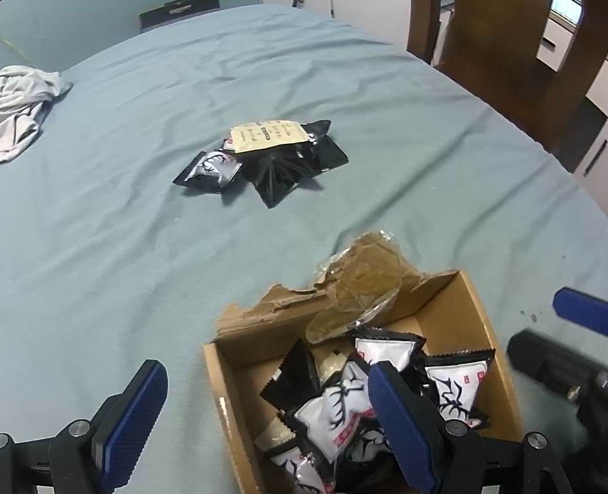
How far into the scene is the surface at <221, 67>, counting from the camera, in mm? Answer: The surface at <221, 67> sits about 458 millimeters away.
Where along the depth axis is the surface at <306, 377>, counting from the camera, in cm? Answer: The camera is 17.5 centimeters from the surface at <306, 377>.
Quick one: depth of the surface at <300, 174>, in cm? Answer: Close to 30.1 centimeters.
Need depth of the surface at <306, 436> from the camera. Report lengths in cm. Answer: 14.3 centimeters.
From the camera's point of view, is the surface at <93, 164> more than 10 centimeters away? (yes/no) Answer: yes
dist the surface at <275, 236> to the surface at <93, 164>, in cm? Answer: The distance is about 26.6 centimeters.
